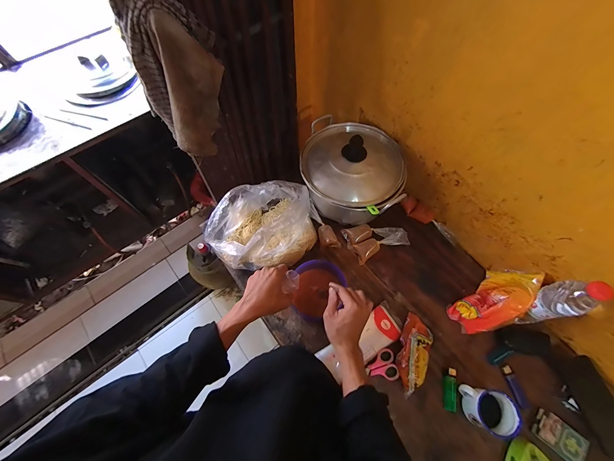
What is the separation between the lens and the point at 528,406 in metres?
0.560

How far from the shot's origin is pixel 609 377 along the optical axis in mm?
554

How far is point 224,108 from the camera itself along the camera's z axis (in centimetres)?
67.6

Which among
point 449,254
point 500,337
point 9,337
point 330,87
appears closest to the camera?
point 500,337

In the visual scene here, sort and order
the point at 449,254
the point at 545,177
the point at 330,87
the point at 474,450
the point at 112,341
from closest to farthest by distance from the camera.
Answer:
the point at 545,177 → the point at 474,450 → the point at 449,254 → the point at 330,87 → the point at 112,341

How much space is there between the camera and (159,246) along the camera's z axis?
1.801 meters

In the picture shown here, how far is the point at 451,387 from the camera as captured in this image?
56.3 cm

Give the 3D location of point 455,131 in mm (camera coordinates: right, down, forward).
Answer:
(301, -200, 541)

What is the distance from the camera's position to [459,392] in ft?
1.840

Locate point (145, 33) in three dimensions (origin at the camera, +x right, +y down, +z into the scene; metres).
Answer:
(-0.255, -0.311, 0.423)

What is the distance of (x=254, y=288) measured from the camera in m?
0.481

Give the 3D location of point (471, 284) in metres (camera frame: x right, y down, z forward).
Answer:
(0.406, 0.135, 0.663)

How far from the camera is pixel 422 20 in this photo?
0.474m

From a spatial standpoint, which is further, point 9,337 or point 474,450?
point 9,337

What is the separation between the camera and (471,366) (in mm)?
590

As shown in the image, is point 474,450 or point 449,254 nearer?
point 474,450

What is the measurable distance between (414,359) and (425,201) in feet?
1.277

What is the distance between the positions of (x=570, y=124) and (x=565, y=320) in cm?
46.5

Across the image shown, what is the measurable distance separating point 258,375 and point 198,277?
2.987 ft

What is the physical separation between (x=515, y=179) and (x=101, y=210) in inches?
85.26

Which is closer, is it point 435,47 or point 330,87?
point 435,47

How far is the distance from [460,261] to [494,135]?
340mm

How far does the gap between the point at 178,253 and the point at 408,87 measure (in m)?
1.440
